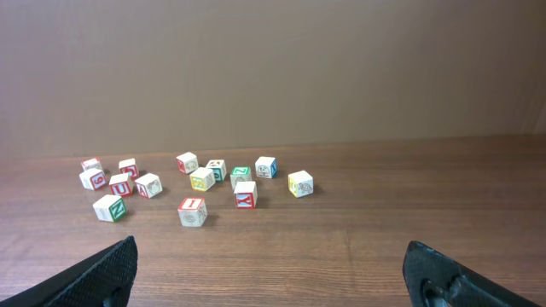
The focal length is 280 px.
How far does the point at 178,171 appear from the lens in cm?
56.2

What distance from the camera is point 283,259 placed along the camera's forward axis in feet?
1.09

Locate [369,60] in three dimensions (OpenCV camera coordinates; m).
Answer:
(0.200, -0.184, 0.552)

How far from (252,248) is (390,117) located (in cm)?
42.6

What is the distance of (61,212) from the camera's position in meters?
0.46

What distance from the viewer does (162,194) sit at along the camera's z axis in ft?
1.61

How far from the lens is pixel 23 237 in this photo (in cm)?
41.1

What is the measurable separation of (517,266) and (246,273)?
296mm

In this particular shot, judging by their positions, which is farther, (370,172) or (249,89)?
(249,89)

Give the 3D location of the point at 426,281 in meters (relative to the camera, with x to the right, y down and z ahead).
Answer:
(0.047, 0.038, 0.081)

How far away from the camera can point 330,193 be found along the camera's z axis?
452 millimetres

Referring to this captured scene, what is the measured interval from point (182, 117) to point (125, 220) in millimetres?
273

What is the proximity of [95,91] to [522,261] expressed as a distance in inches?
30.62

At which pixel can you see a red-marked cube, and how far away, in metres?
[192,211], 0.390 metres

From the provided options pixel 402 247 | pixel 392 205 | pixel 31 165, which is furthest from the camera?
pixel 31 165

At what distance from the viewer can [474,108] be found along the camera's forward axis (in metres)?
0.58

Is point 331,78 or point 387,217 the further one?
point 331,78

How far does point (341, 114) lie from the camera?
60.5 cm
